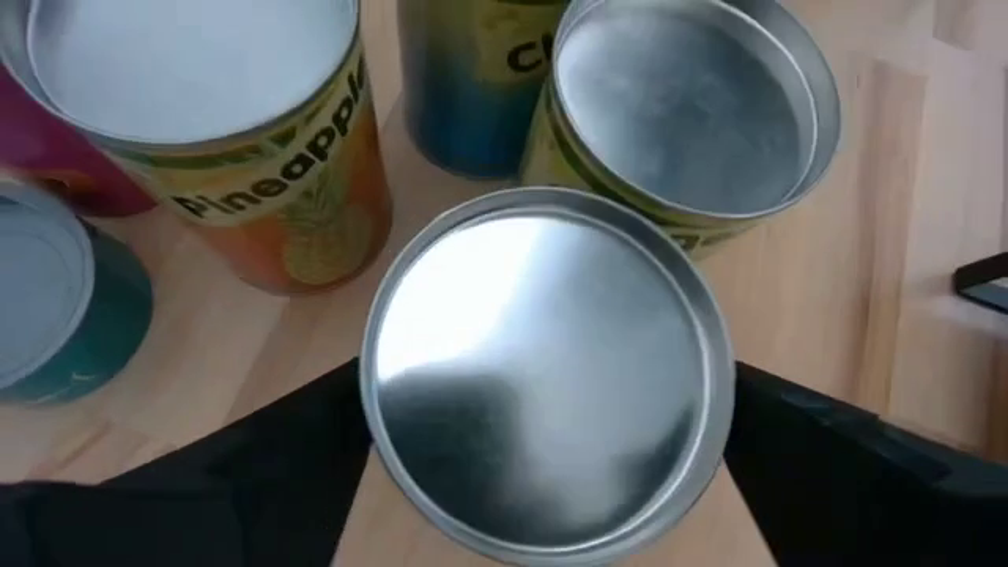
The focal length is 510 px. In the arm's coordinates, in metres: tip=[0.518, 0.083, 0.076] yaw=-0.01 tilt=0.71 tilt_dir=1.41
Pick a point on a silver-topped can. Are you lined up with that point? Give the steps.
Silver-topped can: at (544, 370)
Spot straight below the gripper: (551, 372)
Error right in the image ≈ -0.005 m
Error up in the image ≈ -0.003 m
Image right, in the arm's axes = (cos(yaw), sin(yaw)) = (cos(-0.01), sin(-0.01)) = (1.000, -0.010)
Image up, in the arm's axes = (-sin(yaw), cos(yaw)) = (0.010, 1.000)
Move = error right × image right + error up × image up = -0.005 × (1.000, -0.010) + (-0.003) × (0.010, 1.000) = (-0.005, -0.003) m
Target = tip + move = (0.518, 0.083) + (-0.005, -0.003) = (0.513, 0.080) m
Length of the move = √((-0.005)² + (-0.003)²) = 0.006 m
Lined up (within 0.02 m)? 0.006 < 0.02, so yes
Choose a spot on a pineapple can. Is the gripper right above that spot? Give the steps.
Pineapple can: at (205, 95)
Spot straight below the gripper: (551, 372)
Error right in the image ≈ -0.072 m
Error up in the image ≈ 0.049 m
Image right, in the arm's axes = (cos(yaw), sin(yaw)) = (cos(-0.01), sin(-0.01)) = (1.000, -0.010)
Image up, in the arm's axes = (-sin(yaw), cos(yaw)) = (0.010, 1.000)
Move = error right × image right + error up × image up = -0.072 × (1.000, -0.010) + 0.049 × (0.010, 1.000) = (-0.072, 0.050) m
Target = tip + move = (0.518, 0.083) + (-0.072, 0.050) = (0.446, 0.133) m
Length of the move = √((-0.072)² + 0.050²) = 0.088 m
Lined up (within 0.02 m)? 0.088 ≥ 0.02, so no
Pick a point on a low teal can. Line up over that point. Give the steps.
Low teal can: at (48, 300)
Spot straight below the gripper: (551, 372)
Error right in the image ≈ -0.138 m
Error up in the image ≈ 0.026 m
Image right, in the arm's axes = (cos(yaw), sin(yaw)) = (cos(-0.01), sin(-0.01)) = (1.000, -0.010)
Image up, in the arm's axes = (-sin(yaw), cos(yaw)) = (0.010, 1.000)
Move = error right × image right + error up × image up = -0.138 × (1.000, -0.010) + 0.026 × (0.010, 1.000) = (-0.138, 0.027) m
Target = tip + move = (0.518, 0.083) + (-0.138, 0.027) = (0.380, 0.110) m
Length of the move = √((-0.138)² + 0.027²) = 0.141 m
Lined up already (within 0.02 m)? 0.141 ≥ 0.02, so no
